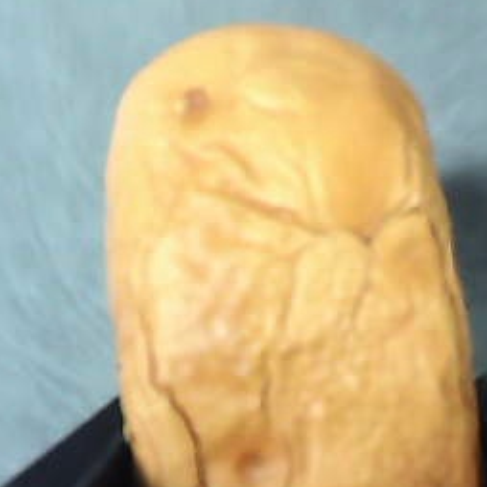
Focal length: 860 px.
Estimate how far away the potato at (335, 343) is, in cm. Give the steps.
Actual size ≈ 4.3 cm
Edge pixels: (120, 367), (466, 329)
Size in the image = √((466 - 120)² + (367 - 329)²) = 348 px
Distance from the camera = focal length × actual size / size in the image = 860 × 4.3 / 348 = 10.6 cm
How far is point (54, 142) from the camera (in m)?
0.209
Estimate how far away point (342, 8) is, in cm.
20.7
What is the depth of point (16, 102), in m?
0.213
